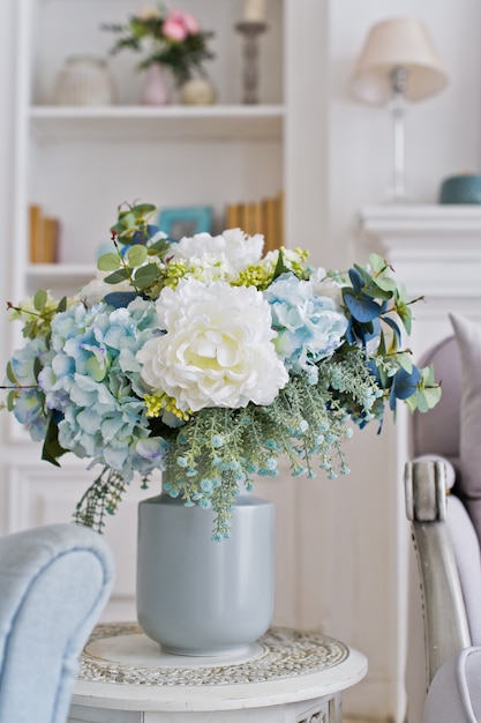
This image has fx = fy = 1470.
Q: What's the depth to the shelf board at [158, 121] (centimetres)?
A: ~386.4 centimetres
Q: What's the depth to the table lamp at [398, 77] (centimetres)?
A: ~353.4 centimetres
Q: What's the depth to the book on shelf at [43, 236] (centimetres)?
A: ~386.2 centimetres
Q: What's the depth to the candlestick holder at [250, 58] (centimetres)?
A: ~391.1 centimetres
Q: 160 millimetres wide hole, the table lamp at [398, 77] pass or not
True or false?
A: false
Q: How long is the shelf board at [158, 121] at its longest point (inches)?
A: ~26.2 inches
